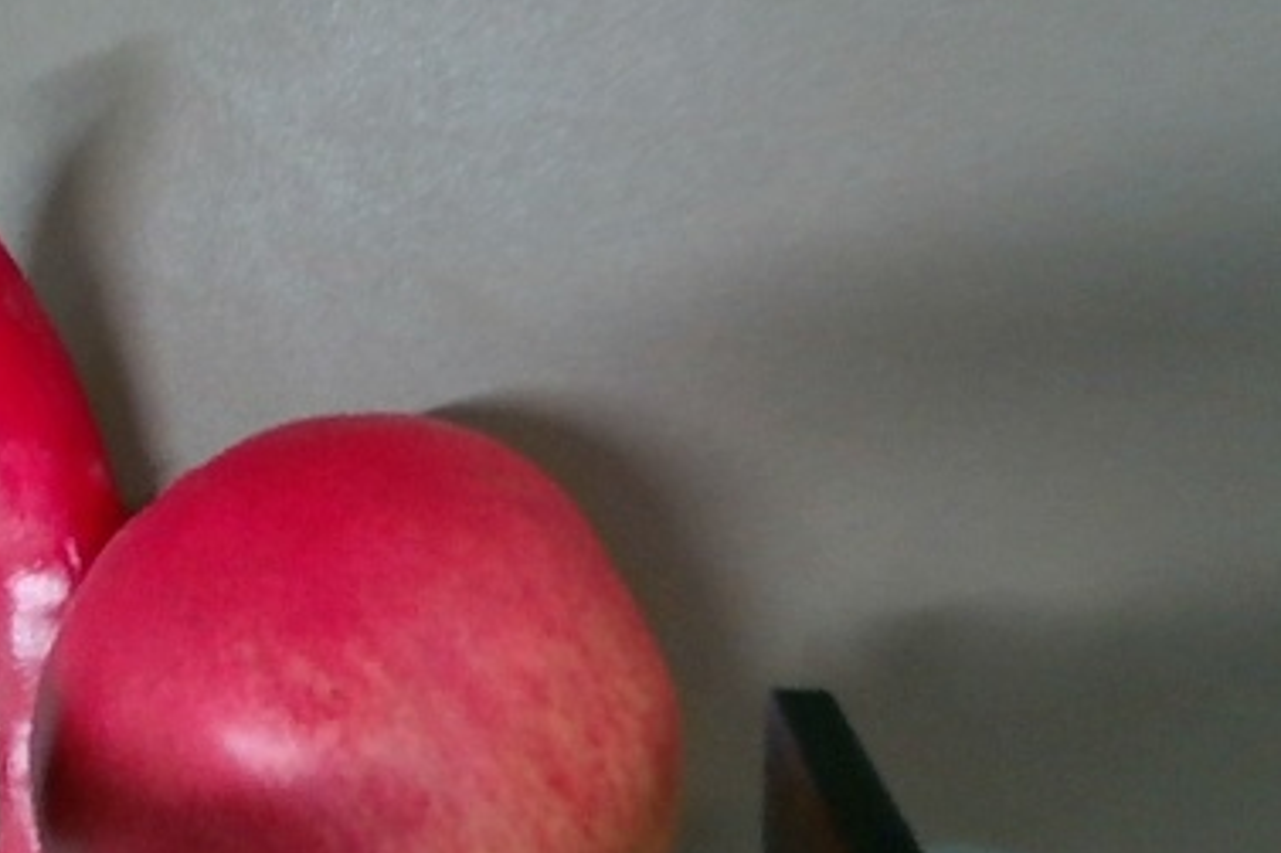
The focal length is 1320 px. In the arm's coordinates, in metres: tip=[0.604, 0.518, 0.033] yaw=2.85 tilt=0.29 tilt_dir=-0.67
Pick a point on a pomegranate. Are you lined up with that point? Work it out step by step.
Pomegranate: pixel (365, 725)
Spot straight below the gripper: (390, 714)
Error right in the image ≈ 0.010 m
Error up in the image ≈ 0.012 m
Image right, in the arm's axes = (cos(yaw), sin(yaw)) = (cos(2.85), sin(2.85)) = (-0.958, 0.287)
Image up, in the arm's axes = (-sin(yaw), cos(yaw)) = (-0.287, -0.958)
Move = error right × image right + error up × image up = 0.010 × (-0.958, 0.287) + 0.012 × (-0.287, -0.958) = (-0.013, -0.009) m
Target = tip + move = (0.604, 0.518) + (-0.013, -0.009) = (0.591, 0.509) m
Length of the move = √((-0.013)² + (-0.009)²) = 0.016 m
Lined up (within 0.02 m)? 0.016 < 0.02, so yes
